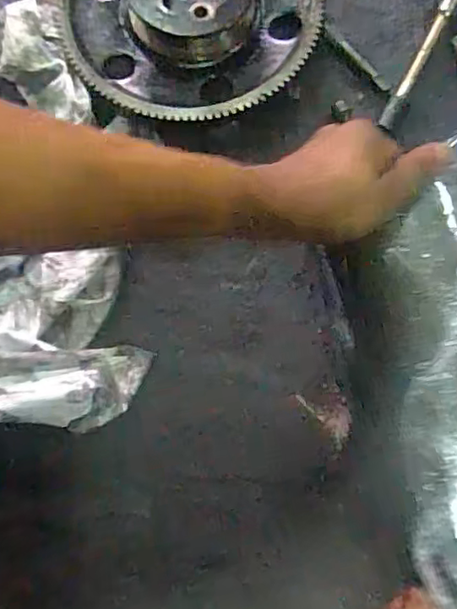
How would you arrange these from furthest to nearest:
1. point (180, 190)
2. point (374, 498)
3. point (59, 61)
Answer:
1. point (59, 61)
2. point (374, 498)
3. point (180, 190)

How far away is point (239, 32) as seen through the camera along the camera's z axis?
1.800 ft

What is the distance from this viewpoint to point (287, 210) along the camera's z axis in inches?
12.54

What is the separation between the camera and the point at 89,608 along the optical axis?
0.515 m

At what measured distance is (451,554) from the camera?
1.042 feet

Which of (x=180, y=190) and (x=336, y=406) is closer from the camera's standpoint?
(x=180, y=190)

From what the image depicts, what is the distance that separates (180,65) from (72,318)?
260 millimetres

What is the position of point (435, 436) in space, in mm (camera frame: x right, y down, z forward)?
(113, 71, 324)

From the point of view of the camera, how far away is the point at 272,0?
1.834 ft

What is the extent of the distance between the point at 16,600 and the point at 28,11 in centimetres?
51.9

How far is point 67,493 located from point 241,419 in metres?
0.159

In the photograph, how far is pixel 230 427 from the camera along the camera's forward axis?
22.10 inches

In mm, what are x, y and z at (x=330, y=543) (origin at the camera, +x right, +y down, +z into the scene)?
(86, 194, 510)

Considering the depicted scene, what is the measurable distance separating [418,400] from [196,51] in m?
0.398

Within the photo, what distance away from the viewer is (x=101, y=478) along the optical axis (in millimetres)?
555

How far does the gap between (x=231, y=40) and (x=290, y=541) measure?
1.492 feet

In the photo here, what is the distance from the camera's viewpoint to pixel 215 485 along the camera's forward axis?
54.9 cm

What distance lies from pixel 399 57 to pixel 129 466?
0.484 meters

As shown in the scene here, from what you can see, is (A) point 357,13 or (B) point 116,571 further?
(A) point 357,13

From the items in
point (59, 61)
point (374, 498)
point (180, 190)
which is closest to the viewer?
point (180, 190)

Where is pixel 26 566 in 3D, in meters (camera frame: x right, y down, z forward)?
(-0.160, 0.208, 0.527)

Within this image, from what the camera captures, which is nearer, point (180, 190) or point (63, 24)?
point (180, 190)

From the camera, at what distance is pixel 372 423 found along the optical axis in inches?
20.95
